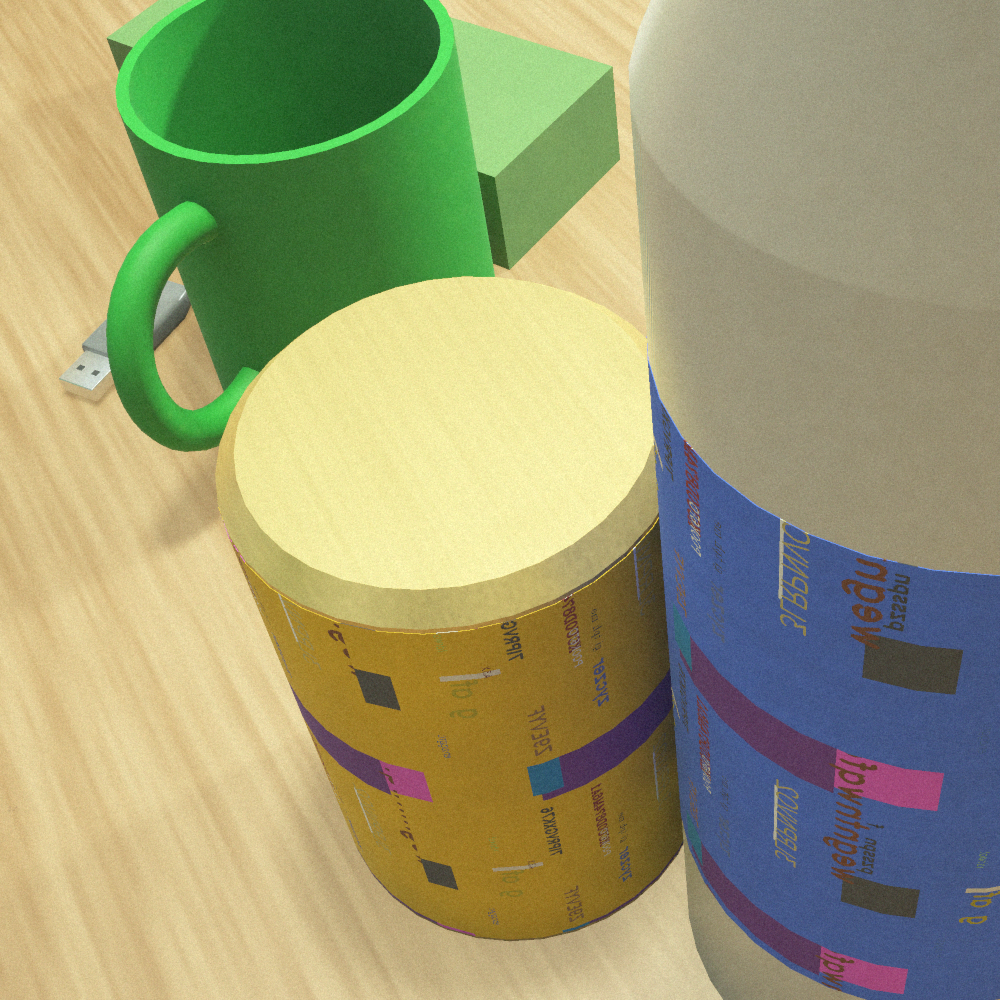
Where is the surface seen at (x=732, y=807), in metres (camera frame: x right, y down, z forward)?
(0.034, 0.045, 0.220)

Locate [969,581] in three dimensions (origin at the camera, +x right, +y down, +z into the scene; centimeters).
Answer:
(4.8, 0.8, 15.5)

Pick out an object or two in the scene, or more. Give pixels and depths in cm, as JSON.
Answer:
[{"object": "mug", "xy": [292, 205], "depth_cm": 32.6}]

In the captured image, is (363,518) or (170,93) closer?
(363,518)

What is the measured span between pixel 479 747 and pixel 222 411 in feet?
0.499

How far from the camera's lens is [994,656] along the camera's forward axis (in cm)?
16.4

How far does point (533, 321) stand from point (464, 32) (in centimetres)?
22.8

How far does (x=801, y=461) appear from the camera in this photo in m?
0.153

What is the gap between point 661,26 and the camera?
14.7 cm

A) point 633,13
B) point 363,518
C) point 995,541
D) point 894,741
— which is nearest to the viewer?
point 995,541

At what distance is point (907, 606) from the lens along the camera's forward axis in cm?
16.1

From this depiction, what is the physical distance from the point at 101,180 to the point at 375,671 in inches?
11.83

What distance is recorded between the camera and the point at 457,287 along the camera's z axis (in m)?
0.254

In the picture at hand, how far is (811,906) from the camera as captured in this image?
22.3 centimetres

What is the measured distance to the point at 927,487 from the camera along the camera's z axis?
14.6cm

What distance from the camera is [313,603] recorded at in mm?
218

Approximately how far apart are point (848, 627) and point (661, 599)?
0.069 meters

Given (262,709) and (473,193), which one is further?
(473,193)
